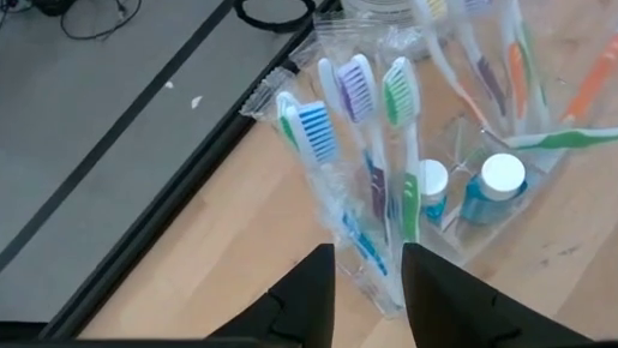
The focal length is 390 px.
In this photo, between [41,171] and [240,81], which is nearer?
[240,81]

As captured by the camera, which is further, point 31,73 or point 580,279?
point 31,73

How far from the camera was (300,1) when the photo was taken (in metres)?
1.549

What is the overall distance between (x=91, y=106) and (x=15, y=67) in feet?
2.039

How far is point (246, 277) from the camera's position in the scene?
0.332m

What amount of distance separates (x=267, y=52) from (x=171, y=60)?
44.8 centimetres

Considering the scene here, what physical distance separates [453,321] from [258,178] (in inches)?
12.02

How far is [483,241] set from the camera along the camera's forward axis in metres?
0.286

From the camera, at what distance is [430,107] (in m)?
0.340

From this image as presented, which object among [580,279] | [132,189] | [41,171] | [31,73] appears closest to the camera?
[580,279]

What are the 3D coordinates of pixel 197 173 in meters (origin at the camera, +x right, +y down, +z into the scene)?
(-0.104, 0.000, 0.369)

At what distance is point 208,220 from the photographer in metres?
0.364

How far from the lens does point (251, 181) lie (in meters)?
0.365

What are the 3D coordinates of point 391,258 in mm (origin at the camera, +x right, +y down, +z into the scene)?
(50, 51, 230)

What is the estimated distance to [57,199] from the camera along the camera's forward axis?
1.602 m

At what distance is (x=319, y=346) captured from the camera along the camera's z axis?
74mm

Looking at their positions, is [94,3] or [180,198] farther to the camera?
[94,3]

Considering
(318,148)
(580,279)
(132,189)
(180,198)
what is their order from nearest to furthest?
(318,148)
(580,279)
(180,198)
(132,189)

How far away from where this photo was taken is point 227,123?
37.6 centimetres

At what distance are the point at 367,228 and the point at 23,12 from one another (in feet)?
8.623

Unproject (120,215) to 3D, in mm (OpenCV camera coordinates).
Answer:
(-701, 155, 1475)

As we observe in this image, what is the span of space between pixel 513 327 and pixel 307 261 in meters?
0.047

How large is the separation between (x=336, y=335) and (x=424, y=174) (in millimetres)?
152
